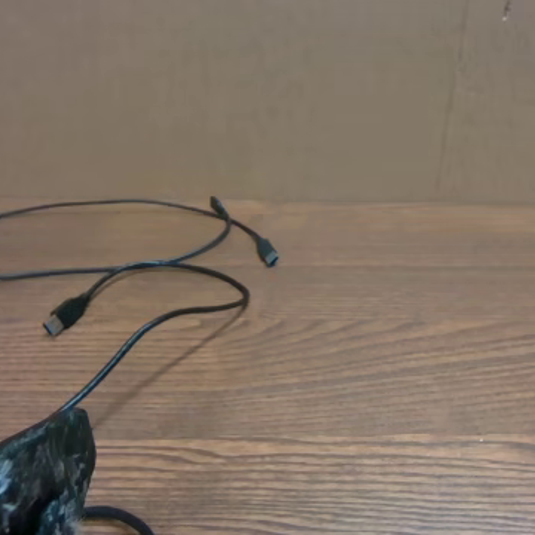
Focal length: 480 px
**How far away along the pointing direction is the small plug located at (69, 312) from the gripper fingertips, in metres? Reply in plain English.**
0.267 metres more.

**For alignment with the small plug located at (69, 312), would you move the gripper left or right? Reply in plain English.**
Left, that's it.

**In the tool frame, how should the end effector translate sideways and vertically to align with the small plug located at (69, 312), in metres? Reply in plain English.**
Shift 0.219 metres left and 0.135 metres down.

